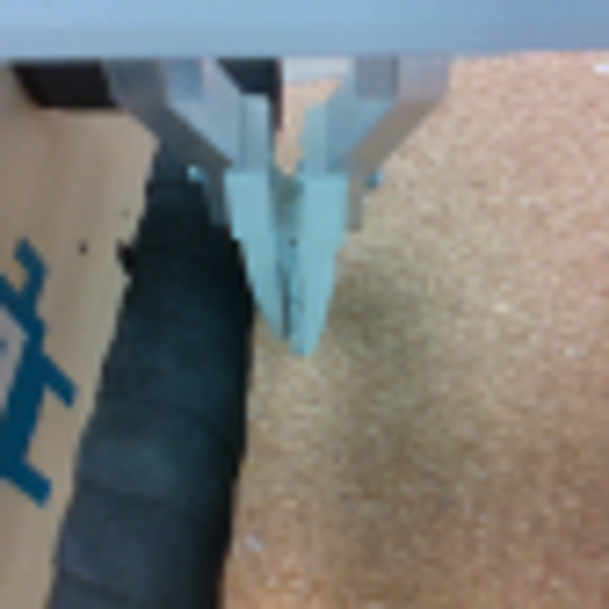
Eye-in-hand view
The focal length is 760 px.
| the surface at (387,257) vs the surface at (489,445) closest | surface at (489,445) |
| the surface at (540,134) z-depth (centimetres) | 37.5 |
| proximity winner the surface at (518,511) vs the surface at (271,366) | surface at (518,511) |
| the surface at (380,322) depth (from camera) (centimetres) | 33.3 |
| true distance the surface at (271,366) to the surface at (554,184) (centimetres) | 15.8 |
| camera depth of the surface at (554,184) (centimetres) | 35.9 |
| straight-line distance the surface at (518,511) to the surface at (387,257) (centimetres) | 12.7 |
